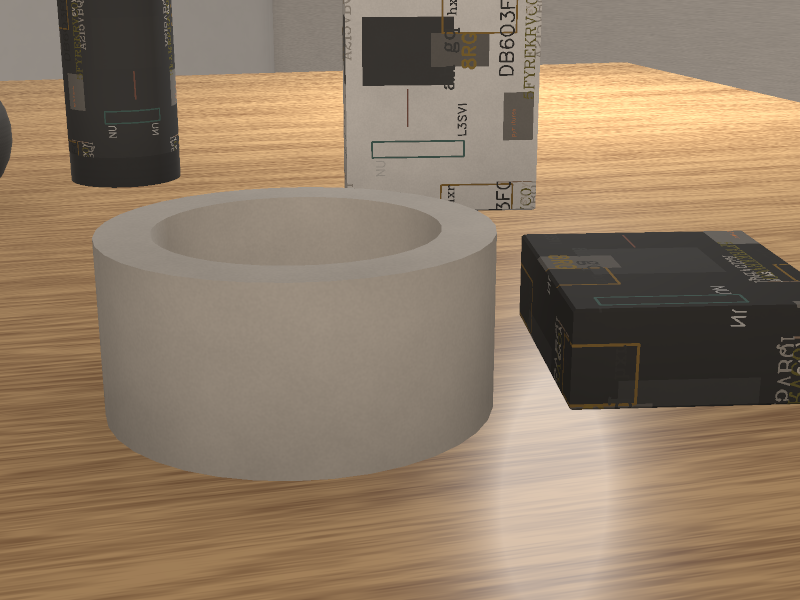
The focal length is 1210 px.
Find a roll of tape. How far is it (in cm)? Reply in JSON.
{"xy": [296, 331], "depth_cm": 27.0}
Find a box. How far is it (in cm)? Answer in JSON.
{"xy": [663, 318], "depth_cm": 31.5}
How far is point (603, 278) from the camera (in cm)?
34.1
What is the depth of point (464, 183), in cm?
54.7
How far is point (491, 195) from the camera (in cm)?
54.9
